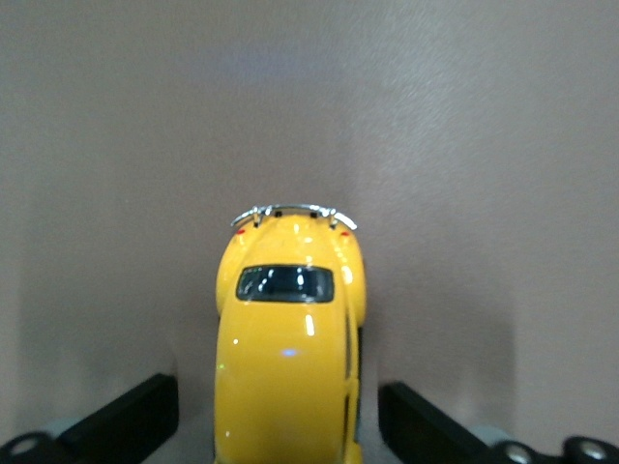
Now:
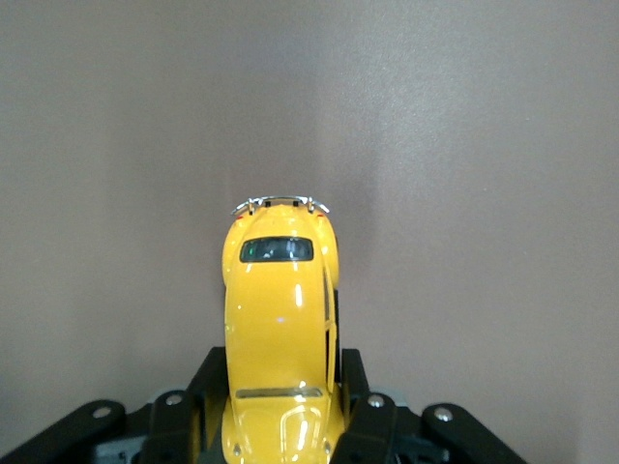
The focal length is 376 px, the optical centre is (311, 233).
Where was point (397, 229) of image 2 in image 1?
[491, 213]
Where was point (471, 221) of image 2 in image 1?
[601, 198]
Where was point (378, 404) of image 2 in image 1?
on the gripper
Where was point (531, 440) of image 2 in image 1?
out of view
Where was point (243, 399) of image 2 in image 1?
out of view
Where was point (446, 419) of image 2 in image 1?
on the gripper
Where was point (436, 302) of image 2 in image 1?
[554, 318]
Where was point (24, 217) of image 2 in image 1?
out of view
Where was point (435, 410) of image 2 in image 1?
on the gripper
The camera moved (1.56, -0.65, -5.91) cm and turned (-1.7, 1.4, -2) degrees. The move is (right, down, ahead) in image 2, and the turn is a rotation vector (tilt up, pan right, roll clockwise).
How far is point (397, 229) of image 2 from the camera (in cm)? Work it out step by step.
Same point in image 1: (491, 213)
Lens distortion: small
With the camera's turn undone = (491, 213) rotated by (1.7, -1.4, 2) degrees = (481, 208)
Disparity in x = 481 − 397 = 84 px
Pixels from centre = 481 − 311 = 170 px
Depth = (focal length × move right − pixels from centre × move ahead) ÷ disparity = (376 × 1.56 − 170 × (-5.91)) ÷ 84 = (586.56 − (-1004.7)) ÷ 84 = 1591.26 ÷ 84 = 18.9 cm
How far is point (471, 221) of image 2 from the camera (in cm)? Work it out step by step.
Same point in image 1: (601, 198)
Lens distortion: small
With the camera's turn undone = (601, 198) rotated by (1.7, -1.4, 2) degrees = (589, 197)
Disparity in x = 589 − 471 = 118 px
Pixels from centre = 589 − 311 = 278 px
Depth = (focal length × move right − pixels from centre × move ahead) ÷ disparity = (376 × 1.56 − 278 × (-5.91)) ÷ 118 = (586.56 − (-1642.98)) ÷ 118 = 2229.54 ÷ 118 = 18.9 cm
